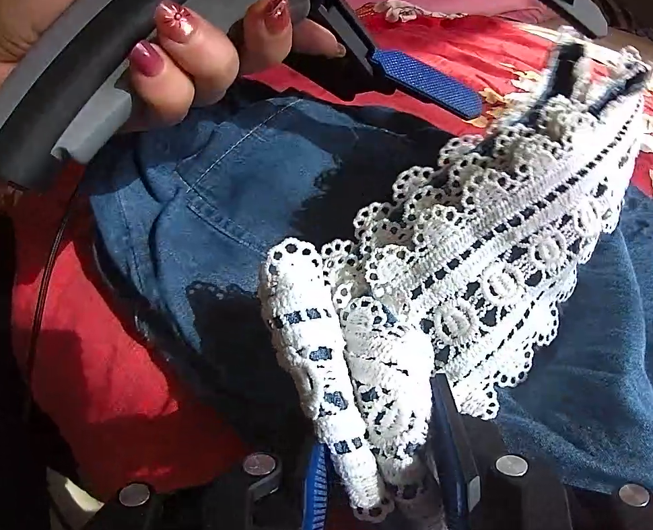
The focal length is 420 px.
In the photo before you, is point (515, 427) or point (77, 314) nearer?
point (515, 427)

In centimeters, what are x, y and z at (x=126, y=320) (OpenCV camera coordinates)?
(-9.4, 2.4, 17.6)

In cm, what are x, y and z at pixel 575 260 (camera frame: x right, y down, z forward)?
(7.3, -0.2, 10.6)

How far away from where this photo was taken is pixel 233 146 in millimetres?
183

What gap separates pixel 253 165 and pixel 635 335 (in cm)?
17.0

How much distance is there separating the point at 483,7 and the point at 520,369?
909 millimetres

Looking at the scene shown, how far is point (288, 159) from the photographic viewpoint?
184 mm

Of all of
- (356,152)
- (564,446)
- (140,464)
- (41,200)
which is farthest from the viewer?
(41,200)

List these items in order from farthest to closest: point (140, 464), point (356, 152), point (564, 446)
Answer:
1. point (356, 152)
2. point (140, 464)
3. point (564, 446)

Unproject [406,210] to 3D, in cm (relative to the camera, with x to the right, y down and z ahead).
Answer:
(2.4, -1.6, 12.2)

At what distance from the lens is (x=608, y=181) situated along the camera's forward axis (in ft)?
0.33

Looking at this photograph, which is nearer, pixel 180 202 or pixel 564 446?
pixel 564 446

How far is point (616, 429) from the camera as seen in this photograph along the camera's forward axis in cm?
9.8

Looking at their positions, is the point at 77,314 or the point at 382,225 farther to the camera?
the point at 77,314

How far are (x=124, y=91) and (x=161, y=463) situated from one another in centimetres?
12.9

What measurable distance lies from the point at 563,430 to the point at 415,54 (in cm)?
38.1

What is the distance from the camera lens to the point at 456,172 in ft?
0.39

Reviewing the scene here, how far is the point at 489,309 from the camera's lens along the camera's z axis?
0.11 meters

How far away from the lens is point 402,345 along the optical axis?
100mm

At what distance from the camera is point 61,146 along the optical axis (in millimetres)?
99

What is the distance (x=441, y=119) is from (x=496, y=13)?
738 millimetres

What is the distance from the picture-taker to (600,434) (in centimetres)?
10.0
